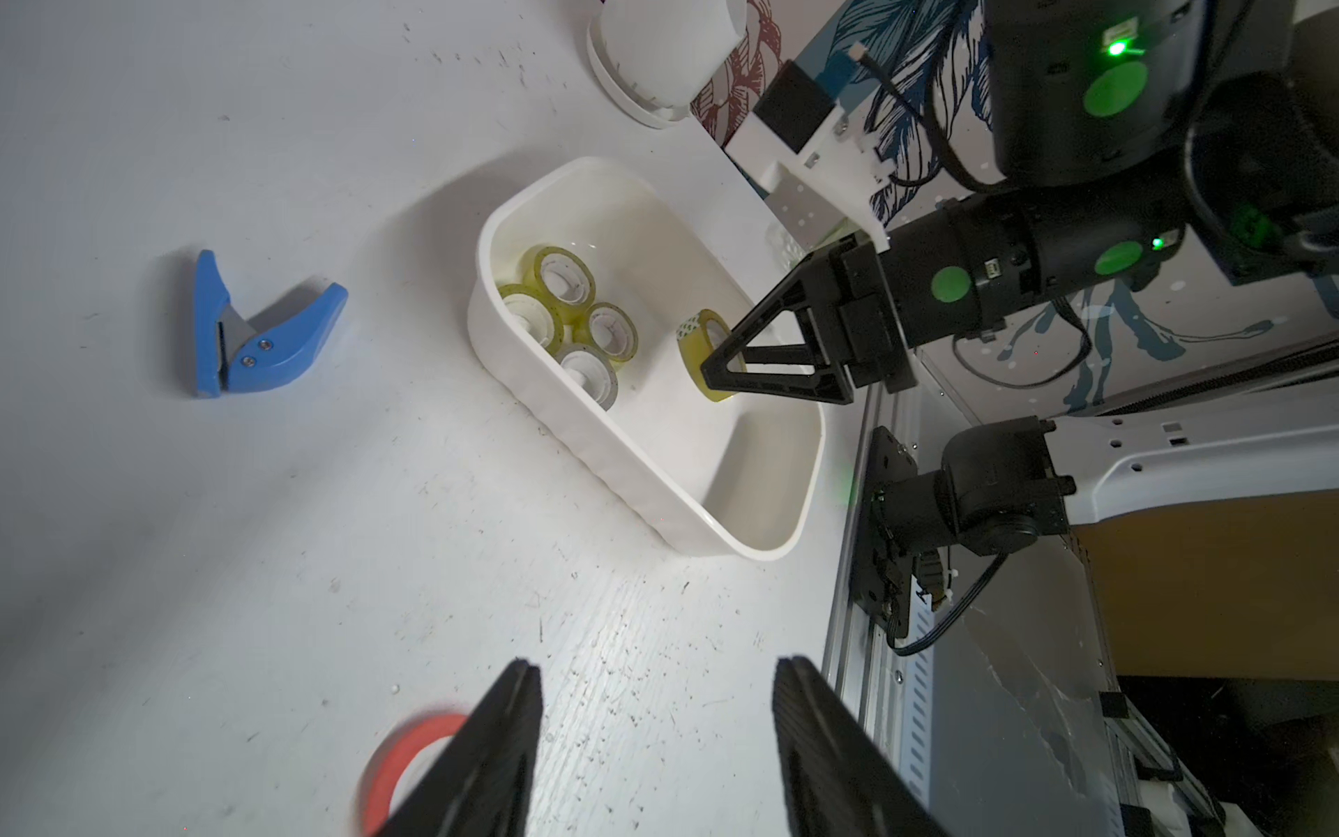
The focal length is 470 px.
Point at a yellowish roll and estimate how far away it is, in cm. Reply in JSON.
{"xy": [555, 271], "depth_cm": 31.6}
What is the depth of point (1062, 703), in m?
0.563
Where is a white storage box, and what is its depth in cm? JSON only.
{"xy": [713, 469], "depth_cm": 35.8}
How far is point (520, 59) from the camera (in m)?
0.391
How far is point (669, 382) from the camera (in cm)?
36.0
